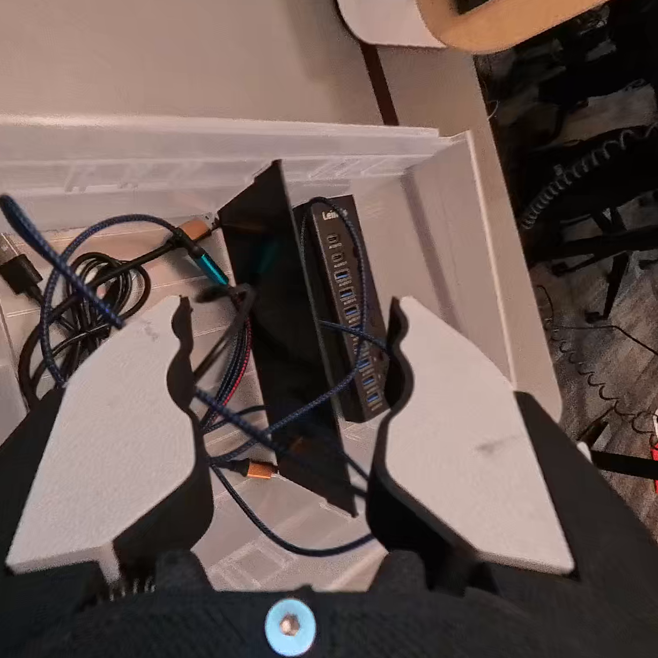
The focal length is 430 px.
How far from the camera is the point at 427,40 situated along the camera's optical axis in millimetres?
430

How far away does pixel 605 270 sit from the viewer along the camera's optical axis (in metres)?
2.472

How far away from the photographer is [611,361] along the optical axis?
8.228 feet

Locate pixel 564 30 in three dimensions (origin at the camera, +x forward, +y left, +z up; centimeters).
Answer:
(184.1, -93.7, 120.8)

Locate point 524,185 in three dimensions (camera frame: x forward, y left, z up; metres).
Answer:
(1.998, -0.846, 0.636)

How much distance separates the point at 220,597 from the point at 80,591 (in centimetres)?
1.9

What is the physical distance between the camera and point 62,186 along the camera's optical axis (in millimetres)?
174

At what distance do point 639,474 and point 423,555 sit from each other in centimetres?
243.4

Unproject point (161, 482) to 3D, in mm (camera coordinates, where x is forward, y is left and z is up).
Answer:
(68, 28, -25)

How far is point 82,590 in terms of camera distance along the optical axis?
55 millimetres

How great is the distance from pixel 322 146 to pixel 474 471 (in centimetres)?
19.3

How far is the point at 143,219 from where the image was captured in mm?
221

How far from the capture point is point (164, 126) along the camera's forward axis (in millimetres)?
158

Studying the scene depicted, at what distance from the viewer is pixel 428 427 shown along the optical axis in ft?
0.275

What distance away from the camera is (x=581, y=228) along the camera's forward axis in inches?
87.14
